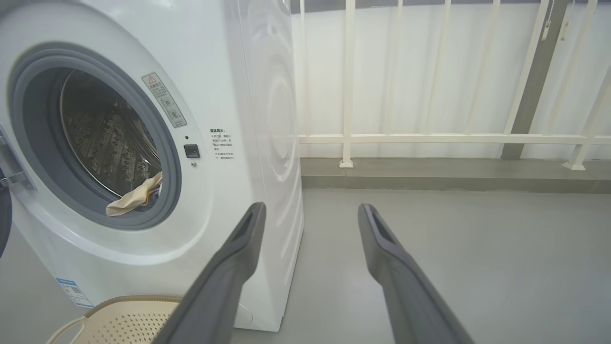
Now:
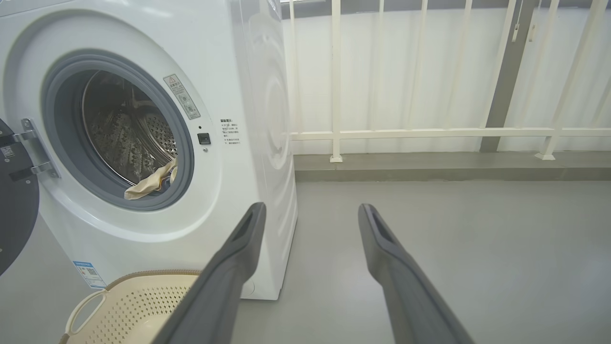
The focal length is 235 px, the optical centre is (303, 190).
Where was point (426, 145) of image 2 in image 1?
[443, 151]
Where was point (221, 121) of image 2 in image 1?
[211, 131]
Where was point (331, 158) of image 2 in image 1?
[341, 163]
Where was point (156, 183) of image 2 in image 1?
[143, 197]
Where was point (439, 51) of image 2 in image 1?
[462, 49]
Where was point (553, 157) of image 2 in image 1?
[582, 167]
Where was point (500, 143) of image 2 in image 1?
[523, 150]
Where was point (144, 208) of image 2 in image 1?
[128, 226]
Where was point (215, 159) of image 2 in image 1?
[205, 175]
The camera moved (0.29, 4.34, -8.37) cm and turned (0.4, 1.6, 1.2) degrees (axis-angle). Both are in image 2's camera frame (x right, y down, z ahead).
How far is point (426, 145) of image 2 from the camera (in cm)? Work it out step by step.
Match in image 1: (443, 151)
Lens distortion: small
Without the rotation = (443, 151) rotated by (-0.4, -1.6, -1.2) degrees = (433, 150)
Disparity in x = 433 − 426 = 7 px, too small to triangulate
Depth ≈ 140.9 cm
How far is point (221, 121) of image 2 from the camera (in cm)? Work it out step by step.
Match in image 1: (211, 131)
Lens distortion: small
Without the rotation = (211, 131) rotated by (-0.4, -1.6, -1.2) degrees = (202, 134)
Disparity in x = 202 − 221 = -19 px
Pixels from centre = 202 − 303 = -101 px
Depth = (focal length × move right − pixels from centre × move ahead) ÷ disparity = (235 × 0.29 − (-101) × (-8.37)) ÷ (-19) = (68.15 − 845.37) ÷ (-19) = -777.22 ÷ (-19) = 40.9 cm
